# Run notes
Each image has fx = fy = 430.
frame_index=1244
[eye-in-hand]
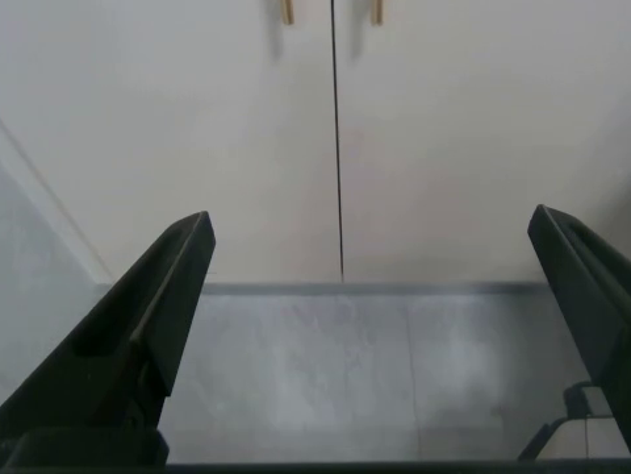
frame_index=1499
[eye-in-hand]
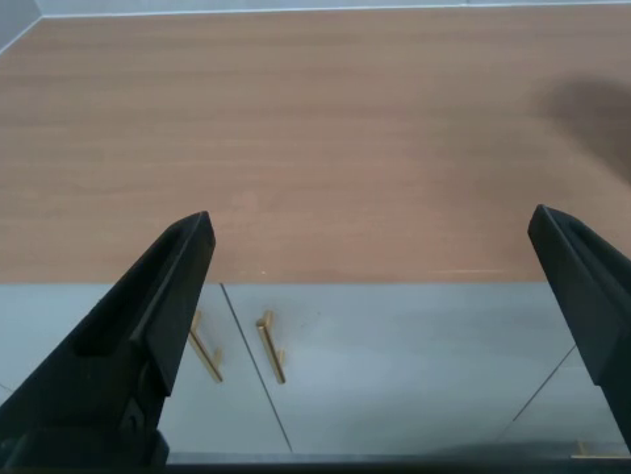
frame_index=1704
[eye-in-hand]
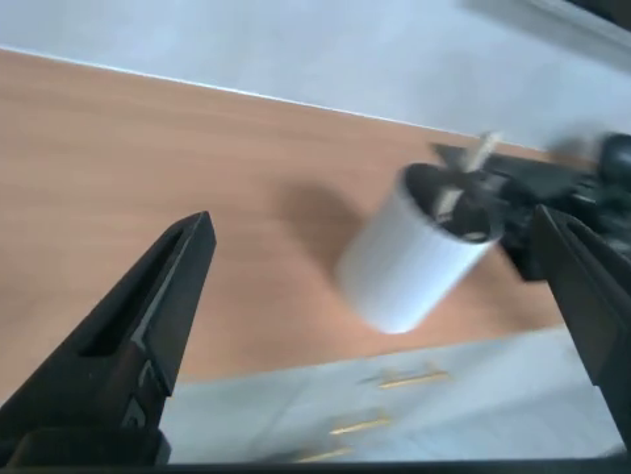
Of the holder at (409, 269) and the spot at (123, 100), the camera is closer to the holder at (409, 269).
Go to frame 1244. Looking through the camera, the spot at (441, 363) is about 76 centimeters away.
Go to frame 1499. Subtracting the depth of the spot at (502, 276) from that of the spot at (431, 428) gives 40 centimeters.
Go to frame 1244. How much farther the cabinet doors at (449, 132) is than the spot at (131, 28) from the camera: 8 centimeters.
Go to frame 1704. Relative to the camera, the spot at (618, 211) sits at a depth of 100 centimeters.
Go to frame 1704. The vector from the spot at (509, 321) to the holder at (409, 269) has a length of 34 centimeters.
